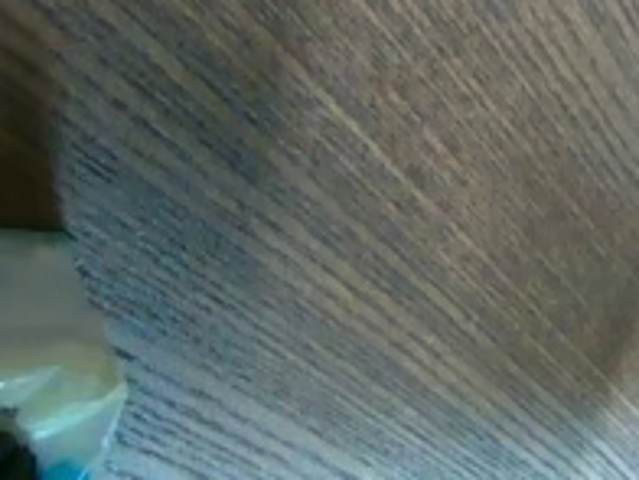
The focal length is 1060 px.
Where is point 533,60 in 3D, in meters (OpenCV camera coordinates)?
(0.027, -0.023, 0.134)

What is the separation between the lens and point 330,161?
130 millimetres

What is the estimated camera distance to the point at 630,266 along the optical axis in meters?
0.17

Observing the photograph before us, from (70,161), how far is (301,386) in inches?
1.93

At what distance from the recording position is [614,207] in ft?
0.51

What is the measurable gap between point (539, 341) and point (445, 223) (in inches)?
1.35

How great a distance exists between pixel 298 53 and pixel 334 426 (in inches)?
2.35

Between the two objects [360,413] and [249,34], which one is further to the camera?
[360,413]

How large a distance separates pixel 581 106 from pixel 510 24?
20mm

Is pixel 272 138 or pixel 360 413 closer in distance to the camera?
pixel 272 138

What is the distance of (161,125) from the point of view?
0.12 meters

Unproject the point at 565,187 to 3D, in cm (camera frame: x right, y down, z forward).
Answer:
(3.5, -0.7, 15.0)

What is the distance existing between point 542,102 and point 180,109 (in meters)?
0.05

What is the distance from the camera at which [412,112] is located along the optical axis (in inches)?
5.15

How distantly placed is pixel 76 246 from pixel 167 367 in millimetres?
22

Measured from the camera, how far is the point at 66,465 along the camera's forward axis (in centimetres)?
10.9

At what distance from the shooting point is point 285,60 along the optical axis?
0.12 m

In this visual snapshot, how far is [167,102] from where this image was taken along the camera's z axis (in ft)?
0.39

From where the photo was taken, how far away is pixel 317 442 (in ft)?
0.52

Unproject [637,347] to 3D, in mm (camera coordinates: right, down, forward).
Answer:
(55, 19, 179)
